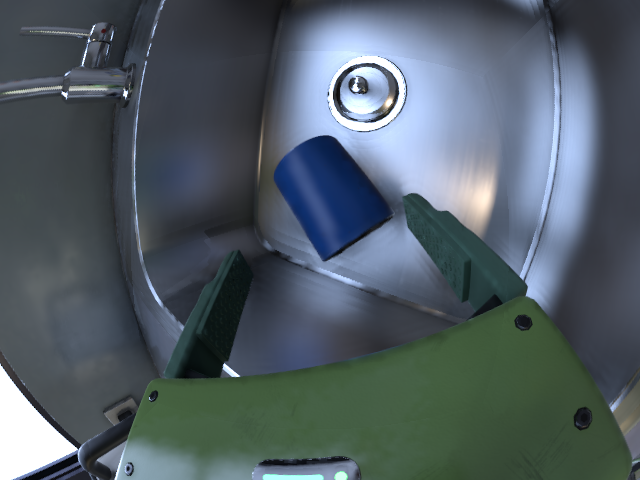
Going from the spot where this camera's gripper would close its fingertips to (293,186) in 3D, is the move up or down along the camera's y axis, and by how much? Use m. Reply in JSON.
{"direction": "up", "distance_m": 0.045}

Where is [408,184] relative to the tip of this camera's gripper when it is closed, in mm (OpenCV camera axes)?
(85, -54, 76)

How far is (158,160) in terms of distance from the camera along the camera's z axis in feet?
0.662

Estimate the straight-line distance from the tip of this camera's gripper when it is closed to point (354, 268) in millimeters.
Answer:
139

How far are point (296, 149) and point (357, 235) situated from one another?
0.089 m

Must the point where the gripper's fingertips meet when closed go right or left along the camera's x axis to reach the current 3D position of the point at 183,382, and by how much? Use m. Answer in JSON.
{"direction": "left", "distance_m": 0.039}

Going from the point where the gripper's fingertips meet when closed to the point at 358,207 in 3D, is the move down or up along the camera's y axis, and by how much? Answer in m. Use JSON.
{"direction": "up", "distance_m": 0.024}

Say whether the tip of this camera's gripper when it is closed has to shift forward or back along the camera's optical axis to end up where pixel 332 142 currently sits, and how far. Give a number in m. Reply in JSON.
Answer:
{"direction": "forward", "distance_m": 0.057}

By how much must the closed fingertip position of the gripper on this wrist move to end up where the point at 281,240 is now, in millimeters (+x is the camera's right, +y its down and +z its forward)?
(-54, 2, 179)

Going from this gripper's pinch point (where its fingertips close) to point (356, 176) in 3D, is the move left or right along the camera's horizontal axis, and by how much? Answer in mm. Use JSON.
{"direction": "right", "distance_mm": 29}

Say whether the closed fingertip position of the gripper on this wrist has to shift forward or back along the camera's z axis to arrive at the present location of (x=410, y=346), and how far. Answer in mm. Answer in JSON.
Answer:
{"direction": "back", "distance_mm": 103}

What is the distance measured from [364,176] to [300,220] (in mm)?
68

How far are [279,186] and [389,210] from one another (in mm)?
101

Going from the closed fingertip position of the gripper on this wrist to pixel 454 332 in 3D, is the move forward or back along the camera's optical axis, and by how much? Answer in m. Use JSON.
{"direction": "back", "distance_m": 0.105}

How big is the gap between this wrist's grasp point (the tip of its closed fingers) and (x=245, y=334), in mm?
116

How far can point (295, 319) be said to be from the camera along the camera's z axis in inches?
8.59

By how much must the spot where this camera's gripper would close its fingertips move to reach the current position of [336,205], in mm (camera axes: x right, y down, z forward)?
(11, -26, 40)

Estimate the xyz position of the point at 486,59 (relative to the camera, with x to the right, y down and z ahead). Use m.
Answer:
(0.159, -0.172, 0.144)

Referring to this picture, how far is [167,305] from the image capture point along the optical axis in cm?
20.6

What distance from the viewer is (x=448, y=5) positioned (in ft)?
0.457
